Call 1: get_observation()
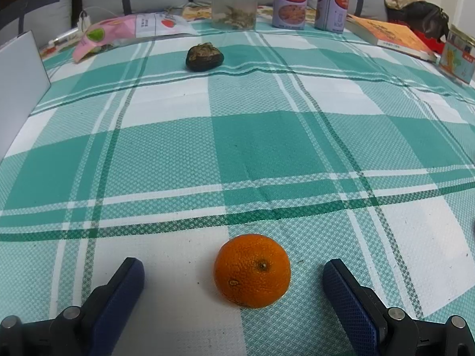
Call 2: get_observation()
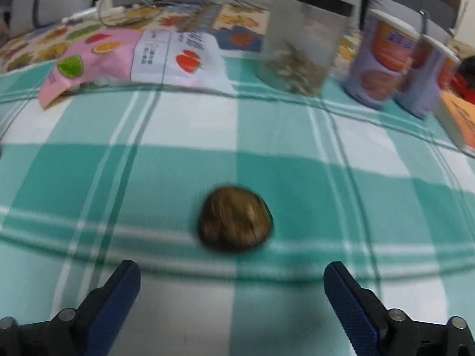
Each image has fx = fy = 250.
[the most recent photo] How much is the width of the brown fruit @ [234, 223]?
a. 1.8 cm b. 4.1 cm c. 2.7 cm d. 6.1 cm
b.

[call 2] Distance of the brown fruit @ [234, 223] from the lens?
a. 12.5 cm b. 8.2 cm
a.

